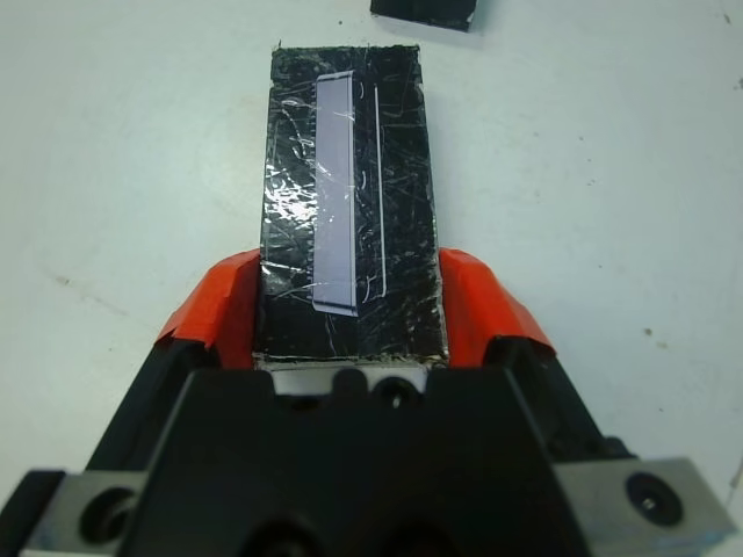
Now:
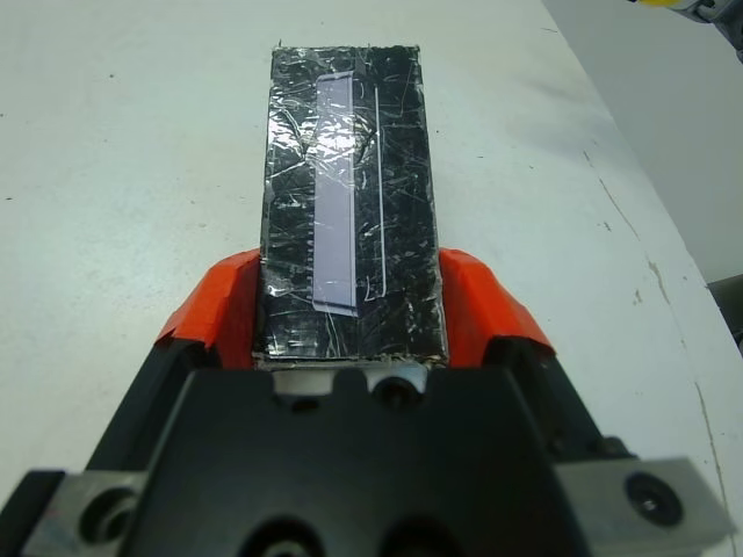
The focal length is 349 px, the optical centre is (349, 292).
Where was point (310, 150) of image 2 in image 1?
moved
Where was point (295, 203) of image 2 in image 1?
moved
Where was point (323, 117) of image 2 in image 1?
moved
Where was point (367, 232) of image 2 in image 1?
moved
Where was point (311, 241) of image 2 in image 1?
moved
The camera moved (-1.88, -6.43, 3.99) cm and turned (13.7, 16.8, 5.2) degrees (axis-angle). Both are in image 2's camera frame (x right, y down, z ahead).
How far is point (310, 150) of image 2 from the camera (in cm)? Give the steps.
In image 1: it moved, so can't triangulate
Estimated depth ~ 12.4 cm
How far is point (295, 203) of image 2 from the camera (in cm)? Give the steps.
In image 1: it moved, so can't triangulate
Estimated depth ~ 11.8 cm
